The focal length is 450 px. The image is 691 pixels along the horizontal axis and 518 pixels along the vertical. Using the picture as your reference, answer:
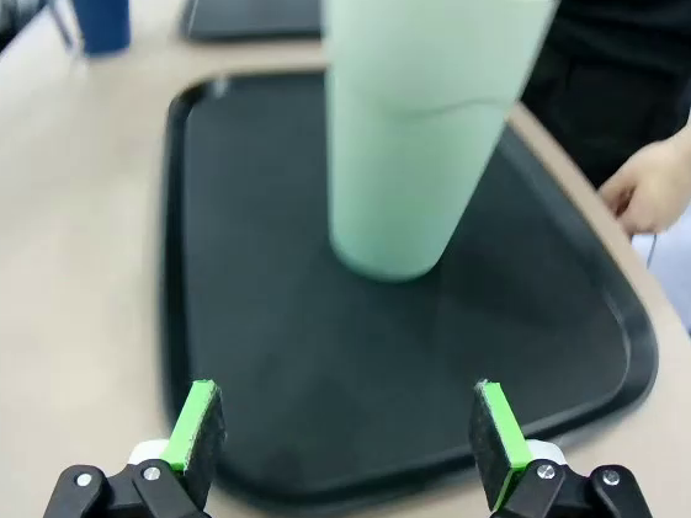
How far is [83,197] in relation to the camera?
272mm

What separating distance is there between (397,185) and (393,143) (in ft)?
0.07

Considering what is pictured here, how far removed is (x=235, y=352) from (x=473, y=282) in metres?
0.14

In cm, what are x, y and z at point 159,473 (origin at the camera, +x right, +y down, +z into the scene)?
(-4.1, 4.6, 8.3)

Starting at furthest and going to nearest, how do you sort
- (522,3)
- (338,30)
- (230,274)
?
(230,274)
(338,30)
(522,3)

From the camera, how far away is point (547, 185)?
0.991 feet

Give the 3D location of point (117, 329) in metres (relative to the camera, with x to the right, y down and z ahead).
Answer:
(-0.121, 0.037, 0.213)

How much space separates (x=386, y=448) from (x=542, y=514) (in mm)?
120

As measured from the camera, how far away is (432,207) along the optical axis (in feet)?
0.65

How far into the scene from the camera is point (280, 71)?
0.37 meters

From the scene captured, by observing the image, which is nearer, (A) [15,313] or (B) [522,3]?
(B) [522,3]

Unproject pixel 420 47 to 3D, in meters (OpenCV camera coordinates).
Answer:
(0.024, -0.067, 0.129)

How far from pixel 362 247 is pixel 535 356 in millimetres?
109

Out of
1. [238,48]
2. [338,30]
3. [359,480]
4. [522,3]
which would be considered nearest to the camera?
[522,3]

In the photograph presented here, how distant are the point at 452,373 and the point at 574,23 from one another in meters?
0.39

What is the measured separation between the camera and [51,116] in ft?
1.10

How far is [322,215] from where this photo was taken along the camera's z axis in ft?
0.89

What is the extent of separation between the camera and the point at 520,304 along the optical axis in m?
0.24

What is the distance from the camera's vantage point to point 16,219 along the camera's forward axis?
0.25 m

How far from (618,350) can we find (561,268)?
64mm

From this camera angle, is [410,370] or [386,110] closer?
[386,110]

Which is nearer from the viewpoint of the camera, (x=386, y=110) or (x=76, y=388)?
(x=386, y=110)

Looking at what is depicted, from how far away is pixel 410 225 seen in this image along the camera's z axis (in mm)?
208
